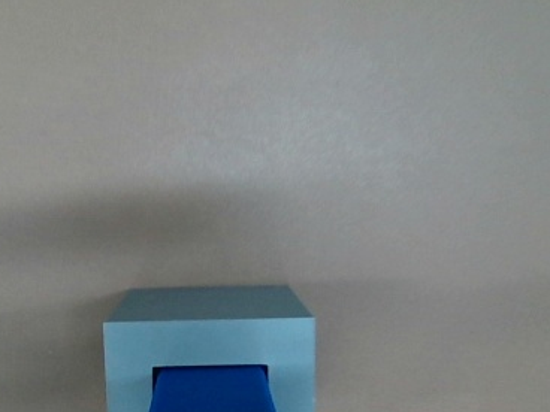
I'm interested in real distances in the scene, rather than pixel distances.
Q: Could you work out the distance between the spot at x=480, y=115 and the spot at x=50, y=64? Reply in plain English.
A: 23.4 cm
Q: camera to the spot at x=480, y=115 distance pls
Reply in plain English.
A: The camera is 33.1 cm from the spot at x=480, y=115.
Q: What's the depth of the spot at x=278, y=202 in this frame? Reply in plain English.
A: That's 31.9 cm.
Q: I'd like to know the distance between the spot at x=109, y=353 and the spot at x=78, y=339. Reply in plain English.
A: That's roughly 8.1 cm.
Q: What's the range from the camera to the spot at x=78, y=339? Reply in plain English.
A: It's roughly 30.8 cm from the lens.
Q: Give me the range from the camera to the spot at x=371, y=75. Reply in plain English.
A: Close to 32.3 cm.
